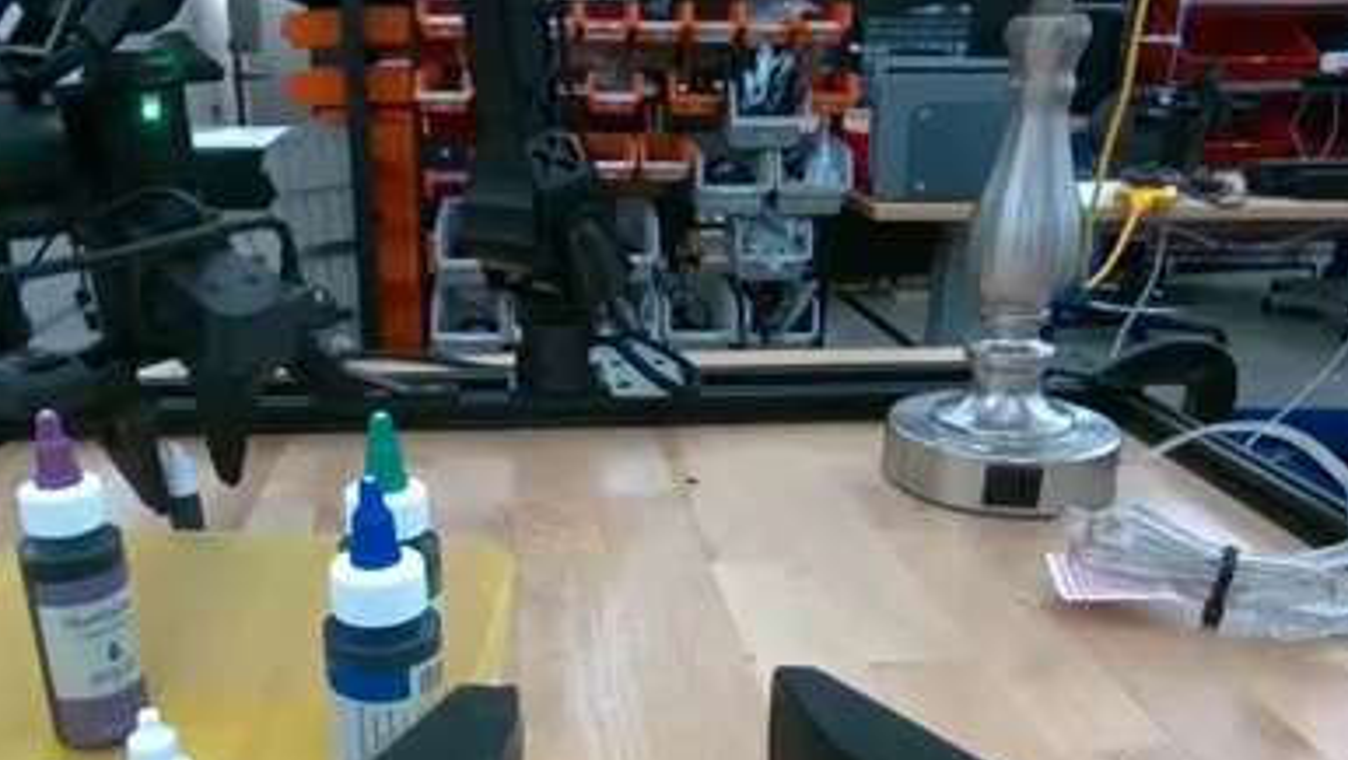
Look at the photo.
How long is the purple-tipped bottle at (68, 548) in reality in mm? The true length of the purple-tipped bottle at (68, 548), not its pixel size, is 118 mm.
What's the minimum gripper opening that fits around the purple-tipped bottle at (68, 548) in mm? The purple-tipped bottle at (68, 548) is roughly 31 mm across.
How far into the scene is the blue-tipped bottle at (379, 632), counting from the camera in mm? In this image, the depth of the blue-tipped bottle at (379, 632) is roughly 312 mm.
